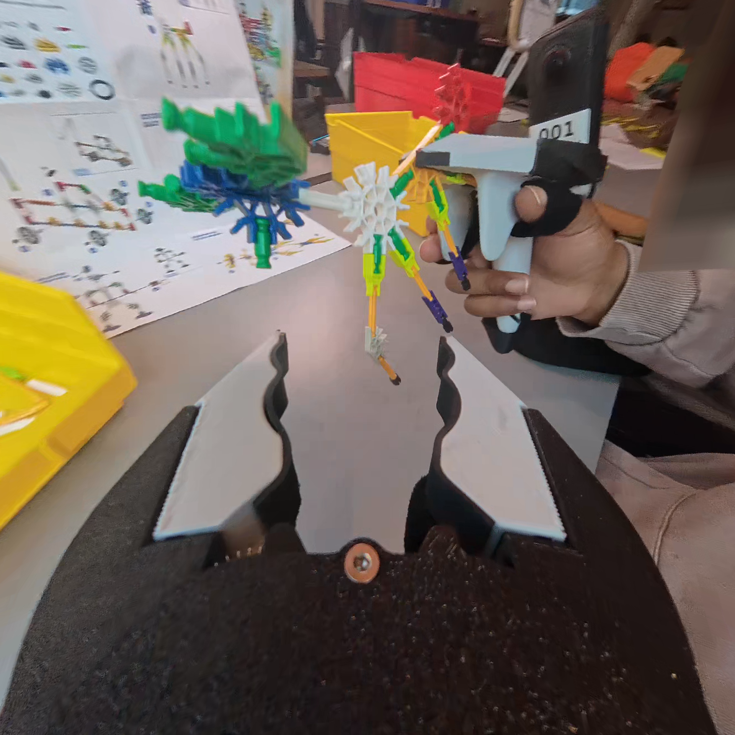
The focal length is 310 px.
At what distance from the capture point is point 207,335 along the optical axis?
318 mm

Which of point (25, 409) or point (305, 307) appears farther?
point (305, 307)

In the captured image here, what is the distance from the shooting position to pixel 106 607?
5.0 centimetres

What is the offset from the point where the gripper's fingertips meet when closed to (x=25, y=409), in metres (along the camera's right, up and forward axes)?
(-0.256, -0.046, 0.078)

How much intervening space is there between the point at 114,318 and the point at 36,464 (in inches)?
7.31

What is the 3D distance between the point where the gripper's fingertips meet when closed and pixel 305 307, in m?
0.231

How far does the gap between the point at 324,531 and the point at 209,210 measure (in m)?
0.200

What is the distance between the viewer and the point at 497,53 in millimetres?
3010

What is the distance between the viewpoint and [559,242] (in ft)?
0.692

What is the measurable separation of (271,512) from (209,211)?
0.366 ft

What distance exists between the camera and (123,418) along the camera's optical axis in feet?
0.813

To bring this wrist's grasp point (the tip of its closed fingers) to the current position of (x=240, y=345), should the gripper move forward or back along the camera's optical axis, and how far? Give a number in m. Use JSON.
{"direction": "forward", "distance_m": 0.162}

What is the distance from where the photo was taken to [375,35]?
8.317 feet

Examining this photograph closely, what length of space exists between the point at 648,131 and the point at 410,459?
1.691 m

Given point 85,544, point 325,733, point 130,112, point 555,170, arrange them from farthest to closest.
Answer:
point 130,112 → point 555,170 → point 85,544 → point 325,733

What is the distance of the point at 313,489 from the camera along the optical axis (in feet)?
0.755

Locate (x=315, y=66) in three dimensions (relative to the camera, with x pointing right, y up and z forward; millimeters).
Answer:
(-314, 1807, 1850)

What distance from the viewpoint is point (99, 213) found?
362mm

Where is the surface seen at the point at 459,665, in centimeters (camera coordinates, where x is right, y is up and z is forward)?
(1.2, -4.0, 4.1)

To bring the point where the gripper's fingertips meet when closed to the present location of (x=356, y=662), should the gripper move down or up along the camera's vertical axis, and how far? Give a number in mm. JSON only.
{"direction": "down", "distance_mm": 54}

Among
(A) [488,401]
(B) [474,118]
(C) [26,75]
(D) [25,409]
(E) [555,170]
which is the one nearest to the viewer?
(A) [488,401]

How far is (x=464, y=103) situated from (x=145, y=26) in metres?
0.408

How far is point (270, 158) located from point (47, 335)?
0.240 metres

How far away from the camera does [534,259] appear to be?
0.230 meters

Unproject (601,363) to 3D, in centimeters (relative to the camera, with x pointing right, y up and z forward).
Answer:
(25.4, 0.5, 33.5)

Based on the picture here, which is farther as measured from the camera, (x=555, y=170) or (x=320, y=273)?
(x=320, y=273)
